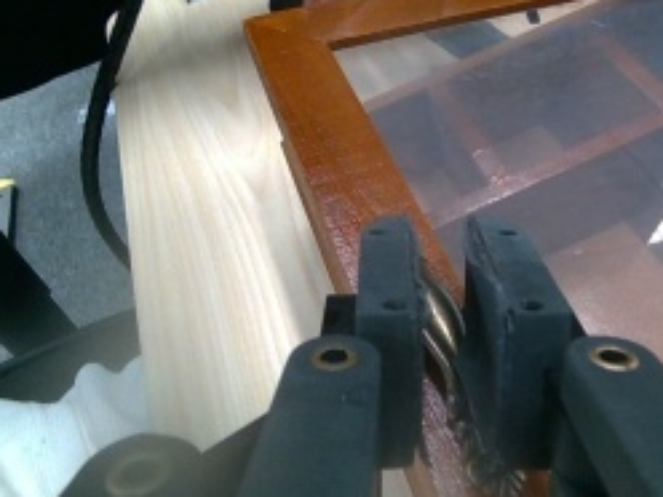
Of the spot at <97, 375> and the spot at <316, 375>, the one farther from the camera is the spot at <97, 375>.
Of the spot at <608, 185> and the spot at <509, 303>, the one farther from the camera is the spot at <608, 185>.
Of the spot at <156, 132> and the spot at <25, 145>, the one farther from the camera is the spot at <25, 145>.
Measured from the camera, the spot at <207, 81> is 35.7 cm away.
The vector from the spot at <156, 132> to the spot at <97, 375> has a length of 15.2 cm.
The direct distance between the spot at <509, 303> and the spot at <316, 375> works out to 2.9 cm.
